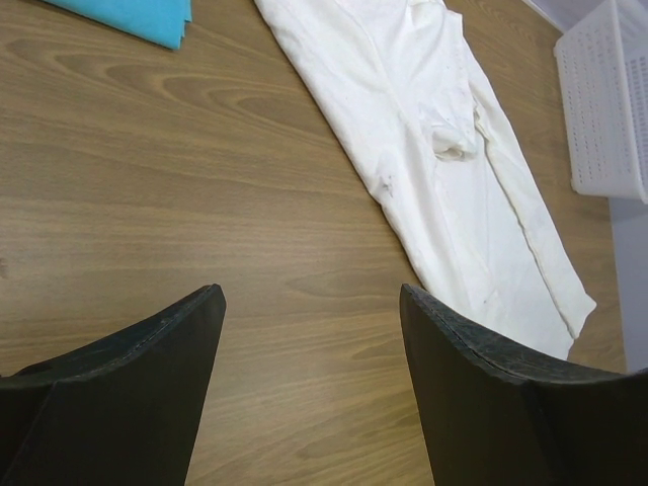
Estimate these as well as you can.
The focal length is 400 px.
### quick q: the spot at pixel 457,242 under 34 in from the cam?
Yes.

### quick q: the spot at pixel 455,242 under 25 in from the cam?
Yes.

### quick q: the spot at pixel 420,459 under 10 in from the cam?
No.

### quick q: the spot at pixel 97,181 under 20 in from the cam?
Yes.

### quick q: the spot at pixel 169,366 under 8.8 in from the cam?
Yes.

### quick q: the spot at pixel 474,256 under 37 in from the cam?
Yes.

